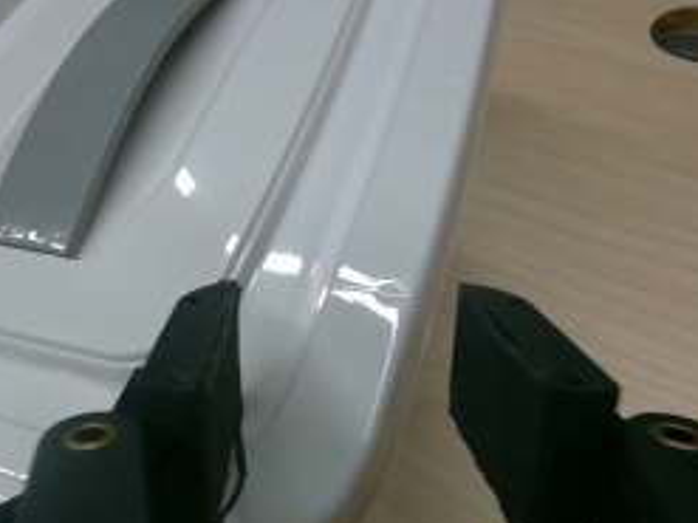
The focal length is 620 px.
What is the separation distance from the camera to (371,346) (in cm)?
11.3

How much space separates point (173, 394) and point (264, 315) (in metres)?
0.060

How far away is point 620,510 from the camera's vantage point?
0.070 metres

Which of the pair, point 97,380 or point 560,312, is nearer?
point 97,380

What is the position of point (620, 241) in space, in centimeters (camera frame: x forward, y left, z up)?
(27.8, -11.7, 0.8)

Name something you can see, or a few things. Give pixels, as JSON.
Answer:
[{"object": "lid", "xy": [122, 165]}]

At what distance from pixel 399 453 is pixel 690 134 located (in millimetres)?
213

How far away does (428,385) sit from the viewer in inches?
9.62

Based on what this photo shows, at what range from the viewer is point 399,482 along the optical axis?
223 millimetres

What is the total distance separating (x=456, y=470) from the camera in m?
0.224

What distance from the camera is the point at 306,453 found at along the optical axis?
3.88 inches

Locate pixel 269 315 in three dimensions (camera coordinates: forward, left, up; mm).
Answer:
(129, 17, -11)

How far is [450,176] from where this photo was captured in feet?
0.474

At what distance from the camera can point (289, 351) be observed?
0.118m

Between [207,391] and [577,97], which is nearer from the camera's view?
[207,391]

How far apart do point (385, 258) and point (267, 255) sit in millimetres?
32
